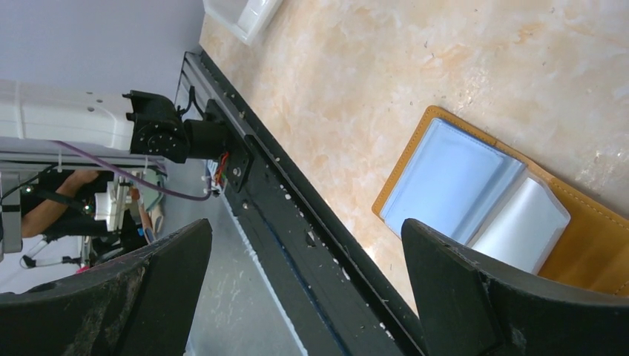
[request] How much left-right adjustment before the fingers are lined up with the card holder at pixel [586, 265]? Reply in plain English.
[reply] For the fingers to line up with the card holder at pixel [586, 265], the hand should shift 14.0 cm to the right.
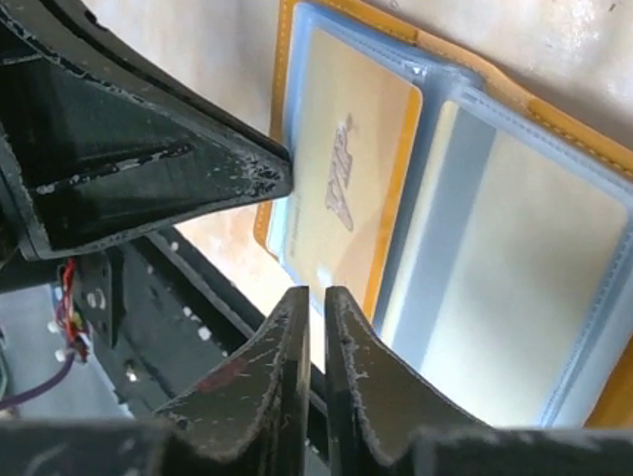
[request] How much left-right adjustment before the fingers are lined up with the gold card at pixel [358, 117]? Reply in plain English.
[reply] For the fingers to line up with the gold card at pixel [358, 117], the hand should shift 1.1 cm to the right.
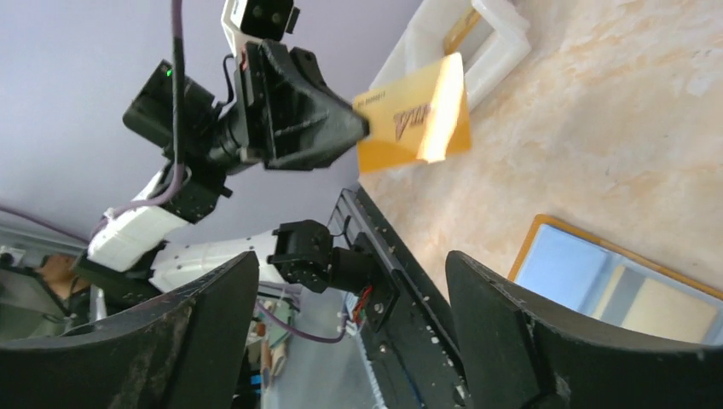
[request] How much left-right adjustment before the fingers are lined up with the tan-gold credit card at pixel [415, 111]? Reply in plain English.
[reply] For the fingers to line up with the tan-gold credit card at pixel [415, 111], the hand should shift 3.6 cm to the right.
